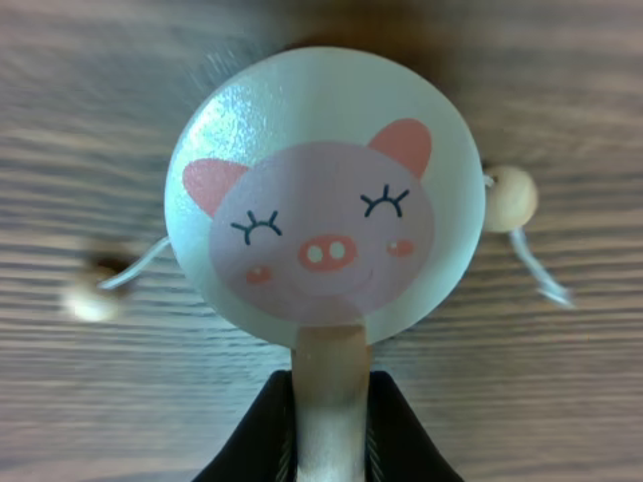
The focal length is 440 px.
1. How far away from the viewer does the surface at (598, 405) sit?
around 11.7 cm
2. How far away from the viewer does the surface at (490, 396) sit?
around 11.5 cm
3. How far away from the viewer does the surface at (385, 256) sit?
around 7.6 cm
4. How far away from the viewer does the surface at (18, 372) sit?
around 11.1 cm
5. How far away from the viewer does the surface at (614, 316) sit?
around 10.3 cm
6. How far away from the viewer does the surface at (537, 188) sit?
around 8.8 cm
